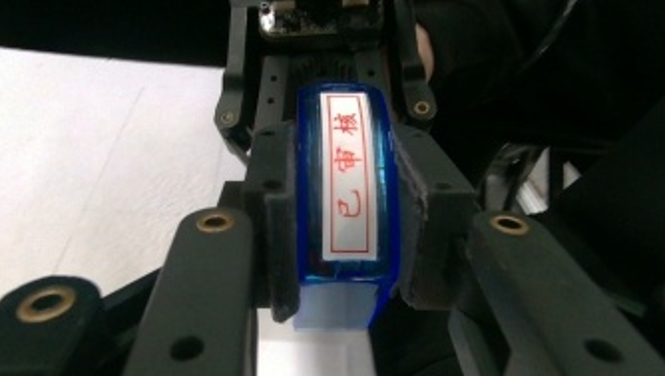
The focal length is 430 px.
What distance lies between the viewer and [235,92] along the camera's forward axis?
161mm

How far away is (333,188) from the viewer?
0.100 meters

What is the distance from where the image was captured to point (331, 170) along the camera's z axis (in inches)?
4.00

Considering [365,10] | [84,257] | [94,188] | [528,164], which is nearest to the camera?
[365,10]

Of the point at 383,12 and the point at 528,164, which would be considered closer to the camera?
the point at 383,12

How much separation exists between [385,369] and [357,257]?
0.184 meters

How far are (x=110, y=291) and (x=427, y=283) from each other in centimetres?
23.5

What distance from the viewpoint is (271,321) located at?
267mm

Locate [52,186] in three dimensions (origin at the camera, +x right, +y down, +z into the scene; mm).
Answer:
(-216, -2, 320)

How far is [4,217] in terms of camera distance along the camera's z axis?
288mm

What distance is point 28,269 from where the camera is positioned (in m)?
0.262

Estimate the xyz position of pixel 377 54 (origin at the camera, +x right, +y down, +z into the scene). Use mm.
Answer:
(17, -51, 168)

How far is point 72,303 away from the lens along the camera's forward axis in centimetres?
5.9

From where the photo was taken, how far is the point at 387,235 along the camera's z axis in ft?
0.324

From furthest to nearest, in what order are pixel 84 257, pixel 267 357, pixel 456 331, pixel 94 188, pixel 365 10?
pixel 94 188
pixel 84 257
pixel 267 357
pixel 365 10
pixel 456 331

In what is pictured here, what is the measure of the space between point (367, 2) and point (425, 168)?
9.8 centimetres

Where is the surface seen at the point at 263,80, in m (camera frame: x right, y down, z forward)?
(-0.026, -0.041, 0.164)

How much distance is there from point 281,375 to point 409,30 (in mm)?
191

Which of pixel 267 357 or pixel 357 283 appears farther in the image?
pixel 267 357

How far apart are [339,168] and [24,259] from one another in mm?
266

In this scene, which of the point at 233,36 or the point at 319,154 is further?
the point at 233,36

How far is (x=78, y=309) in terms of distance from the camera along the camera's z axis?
0.058 m

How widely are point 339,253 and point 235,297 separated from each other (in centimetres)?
3.9
